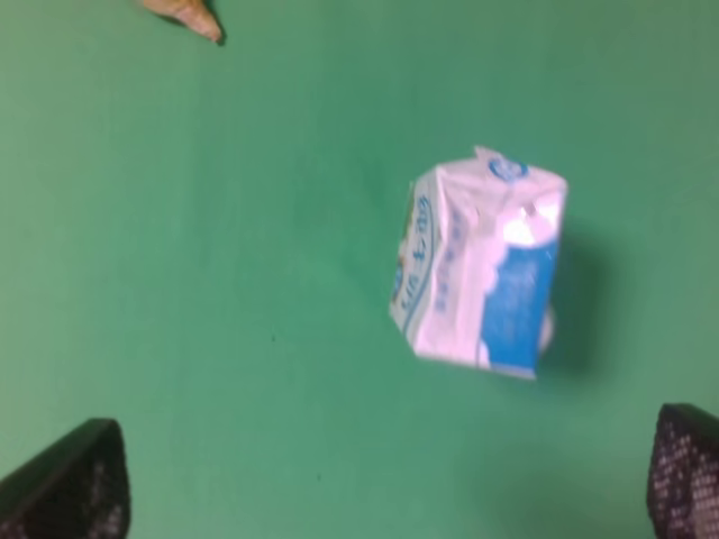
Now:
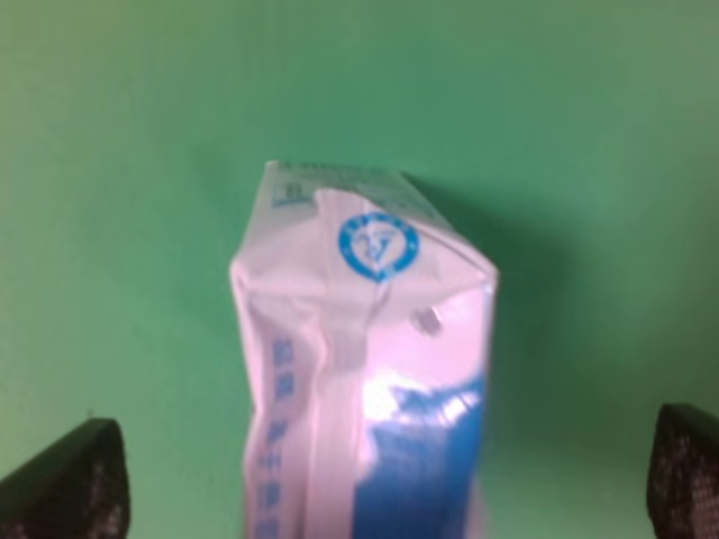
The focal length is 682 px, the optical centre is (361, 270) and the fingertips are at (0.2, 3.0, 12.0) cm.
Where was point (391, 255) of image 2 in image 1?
[514, 172]
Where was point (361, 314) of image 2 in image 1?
[496, 202]
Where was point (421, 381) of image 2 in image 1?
[524, 242]
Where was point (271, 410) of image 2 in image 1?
[449, 243]
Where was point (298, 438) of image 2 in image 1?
[459, 264]
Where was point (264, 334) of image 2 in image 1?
[449, 206]
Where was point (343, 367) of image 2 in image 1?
[483, 233]
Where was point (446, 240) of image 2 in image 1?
[541, 170]
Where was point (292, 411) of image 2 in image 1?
[458, 249]
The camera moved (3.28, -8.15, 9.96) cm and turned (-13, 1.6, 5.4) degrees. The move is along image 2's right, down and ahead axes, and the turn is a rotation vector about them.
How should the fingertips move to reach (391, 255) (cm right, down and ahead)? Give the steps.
In image 1: (514, 172)
Lens distortion: small
Without the rotation = (514, 172) rotated by (13, -1.6, -5.4) degrees = (485, -7)
Shift in y = -7 - 255 = -262 px
Pixels from centre = -7 - 270 = -277 px
Depth = (focal length × move down - pixels from centre × move ahead) / shift = (682 × (-8.15) - (-277) × 9.96) / (-262) = (-5558.3 - (-2758.92)) / (-262) = -2799.38 / (-262) = 10.7 cm
Right of the camera = (x - centre x) × depth / focal length = (391 - 361) × 10.7 / 682 = 0.5 cm
Down from the camera = (y - centre y) × depth / focal length = (255 - 270) × 10.7 / 682 = -0.2 cm
Offset = (right, down, depth) - fingertips = (0.5, -0.2, 10.7) - (0.2, 3.0, 12.0) = (0.3, -3.2, -1.3) cm
Is that point where the fingertips would close? no
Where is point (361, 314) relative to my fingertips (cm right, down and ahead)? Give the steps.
In image 1: (496, 202)
Lens distortion: small
Without the rotation = (496, 202) rotated by (13, -1.6, -5.4) degrees = (468, 28)
Shift in y = 28 - 314 = -286 px
Pixels from centre = 28 - 270 = -242 px
Depth = (focal length × move down - pixels from centre × move ahead) / shift = (682 × (-8.15) - (-242) × 9.96) / (-286) = (-5558.3 - (-2410.32)) / (-286) = -3147.98 / (-286) = 11.0 cm
Right of the camera = (x - centre x) × depth / focal length = (361 - 361) × 11.0 / 682 = 0.0 cm
Down from the camera = (y - centre y) × depth / focal length = (314 - 270) × 11.0 / 682 = 0.7 cm
Offset = (right, down, depth) - fingertips = (0.0, 0.7, 11.0) - (0.2, 3.0, 12.0) = (-0.2, -2.3, -1.0) cm
Is that point where the fingertips would close? no
